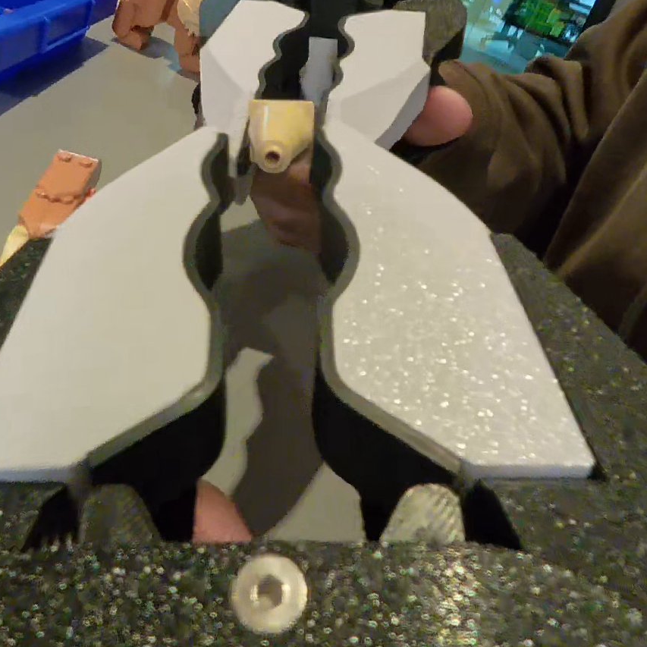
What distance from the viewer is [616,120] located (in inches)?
13.85

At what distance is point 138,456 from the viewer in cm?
7.1

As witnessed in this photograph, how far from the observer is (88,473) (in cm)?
6.7

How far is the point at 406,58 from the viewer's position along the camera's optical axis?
16.9 centimetres

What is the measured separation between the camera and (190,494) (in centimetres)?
19.3

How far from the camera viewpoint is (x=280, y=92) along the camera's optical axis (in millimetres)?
177

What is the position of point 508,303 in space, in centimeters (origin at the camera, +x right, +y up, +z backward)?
(2.5, 0.4, -8.6)

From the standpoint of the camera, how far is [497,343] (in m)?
0.081

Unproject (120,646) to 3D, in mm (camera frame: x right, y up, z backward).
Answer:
(-16, -24, -53)

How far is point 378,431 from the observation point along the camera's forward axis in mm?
73

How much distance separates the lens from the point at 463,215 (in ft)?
0.326

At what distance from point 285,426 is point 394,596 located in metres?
0.180

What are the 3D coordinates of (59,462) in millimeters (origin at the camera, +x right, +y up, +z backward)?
(-28, -14, -67)
